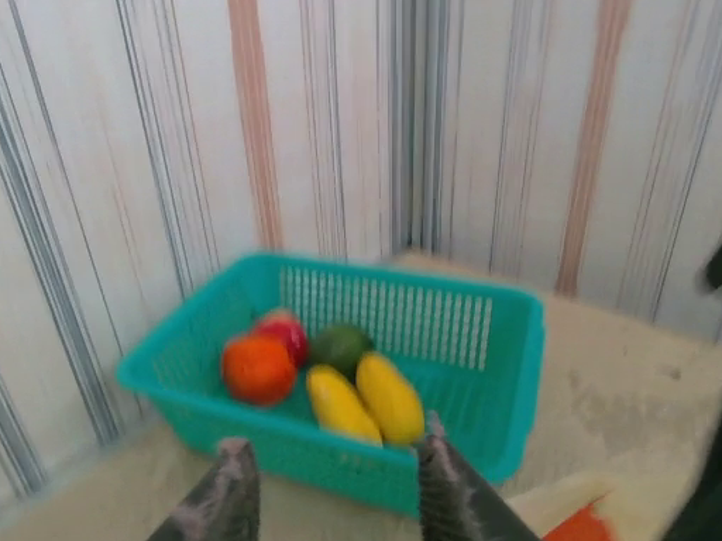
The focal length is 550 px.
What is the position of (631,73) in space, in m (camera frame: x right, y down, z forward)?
(0.317, -0.231, 0.661)

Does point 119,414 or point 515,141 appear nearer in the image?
point 119,414

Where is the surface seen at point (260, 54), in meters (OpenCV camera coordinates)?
(-0.112, -0.240, 0.604)

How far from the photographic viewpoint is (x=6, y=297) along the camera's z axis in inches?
17.88

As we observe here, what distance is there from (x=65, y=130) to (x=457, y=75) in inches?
21.13

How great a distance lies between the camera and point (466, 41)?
764mm

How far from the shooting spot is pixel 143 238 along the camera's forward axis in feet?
1.799

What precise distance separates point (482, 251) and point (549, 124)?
223 millimetres

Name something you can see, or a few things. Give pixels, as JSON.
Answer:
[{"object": "teal mesh basket", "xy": [491, 309]}]

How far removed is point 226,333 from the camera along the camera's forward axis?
620 millimetres

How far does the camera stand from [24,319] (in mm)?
472

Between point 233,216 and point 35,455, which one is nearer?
point 35,455

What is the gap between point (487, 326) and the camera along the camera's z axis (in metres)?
0.595

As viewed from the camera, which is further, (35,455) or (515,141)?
(515,141)

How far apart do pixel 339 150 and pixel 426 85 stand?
6.90 inches

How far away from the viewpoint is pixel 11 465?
0.496m

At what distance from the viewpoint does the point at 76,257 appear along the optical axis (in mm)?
496

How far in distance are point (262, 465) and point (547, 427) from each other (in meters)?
0.280
